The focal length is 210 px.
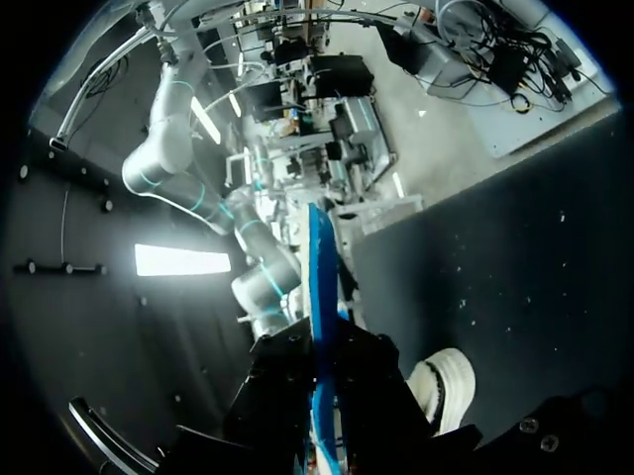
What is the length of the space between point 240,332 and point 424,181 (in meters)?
4.597

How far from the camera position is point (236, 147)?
4791mm

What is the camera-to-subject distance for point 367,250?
52.4 cm

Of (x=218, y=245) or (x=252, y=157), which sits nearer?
(x=252, y=157)

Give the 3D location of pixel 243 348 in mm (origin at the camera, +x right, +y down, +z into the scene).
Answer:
(-1813, 2408, 4088)

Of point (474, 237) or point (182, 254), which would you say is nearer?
point (474, 237)

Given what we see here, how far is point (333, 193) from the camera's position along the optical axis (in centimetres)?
356.0

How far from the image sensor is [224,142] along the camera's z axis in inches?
173.00

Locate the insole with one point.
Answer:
[319,286]

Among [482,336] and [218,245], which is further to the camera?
[218,245]

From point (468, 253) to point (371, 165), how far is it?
200.4cm

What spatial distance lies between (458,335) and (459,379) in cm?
5.2

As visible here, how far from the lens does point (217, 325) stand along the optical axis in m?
3.443

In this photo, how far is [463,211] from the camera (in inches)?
6.27

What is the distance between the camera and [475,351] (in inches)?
5.95

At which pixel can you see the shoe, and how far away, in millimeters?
(443, 381), 156 millimeters

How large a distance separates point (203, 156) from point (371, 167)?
12.051 feet

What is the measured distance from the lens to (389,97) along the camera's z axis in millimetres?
1340

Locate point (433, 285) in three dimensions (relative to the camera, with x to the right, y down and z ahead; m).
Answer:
(0.138, 0.053, 0.233)
